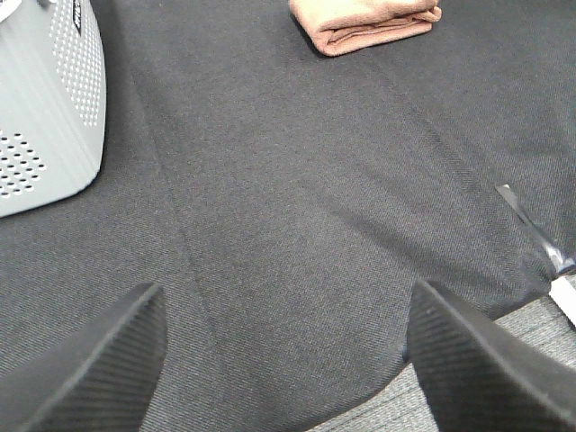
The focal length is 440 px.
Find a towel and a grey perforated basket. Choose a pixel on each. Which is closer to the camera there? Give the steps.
Towel: pixel (364, 22), depth ≈ 51.9 cm
Grey perforated basket: pixel (45, 109), depth ≈ 34.9 cm
Depths: 34.9 < 51.9
Answer: grey perforated basket
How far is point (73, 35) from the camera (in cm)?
41.5
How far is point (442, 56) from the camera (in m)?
0.541
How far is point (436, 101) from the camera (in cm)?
49.7
